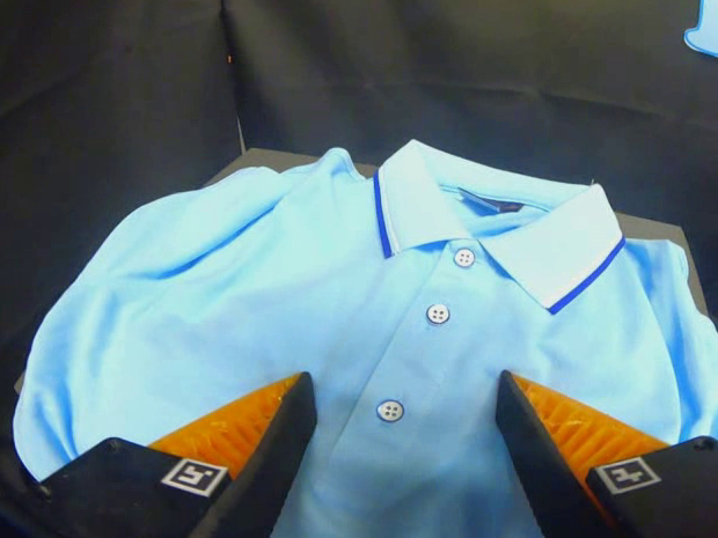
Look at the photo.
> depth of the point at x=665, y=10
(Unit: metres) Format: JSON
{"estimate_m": 0.317}
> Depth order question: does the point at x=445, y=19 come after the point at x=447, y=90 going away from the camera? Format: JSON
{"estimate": false}
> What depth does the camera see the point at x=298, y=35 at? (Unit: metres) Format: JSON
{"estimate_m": 0.516}
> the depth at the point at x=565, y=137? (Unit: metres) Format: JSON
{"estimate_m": 0.595}
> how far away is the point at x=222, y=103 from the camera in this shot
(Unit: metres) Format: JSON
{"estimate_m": 0.584}
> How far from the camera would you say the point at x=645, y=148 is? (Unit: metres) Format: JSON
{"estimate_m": 0.533}
